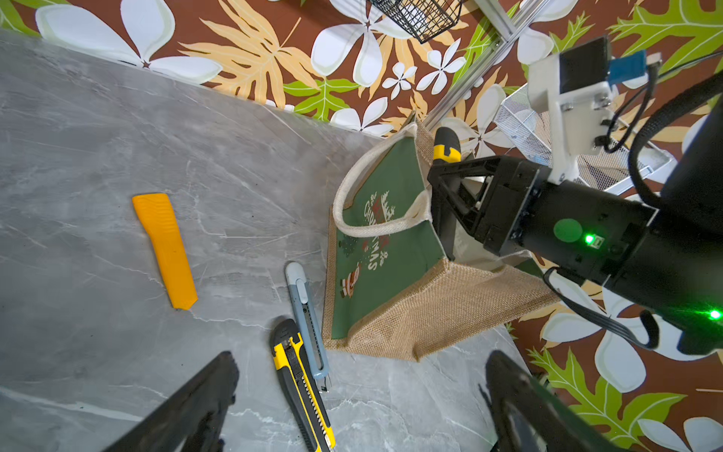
The yellow-and-black art knife @ 445,147 is the target. How far do I shift sideways and vertically to align? A rough figure will do. right: 4 inches; up: 1 inch
Ignoring left-right and up-down, how far ahead of the fingers along the gripper's axis is the yellow-and-black art knife @ 445,147? A rough figure will do. 8 inches
